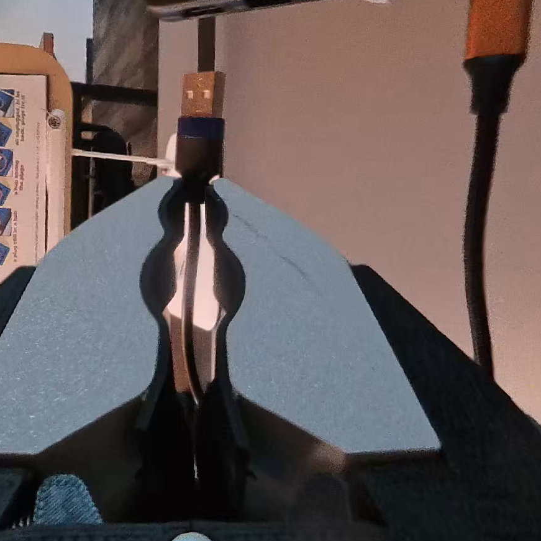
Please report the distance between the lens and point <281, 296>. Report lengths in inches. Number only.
3.5
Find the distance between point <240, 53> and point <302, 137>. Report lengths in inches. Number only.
5.5
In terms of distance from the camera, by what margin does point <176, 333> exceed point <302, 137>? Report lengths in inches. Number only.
9.7
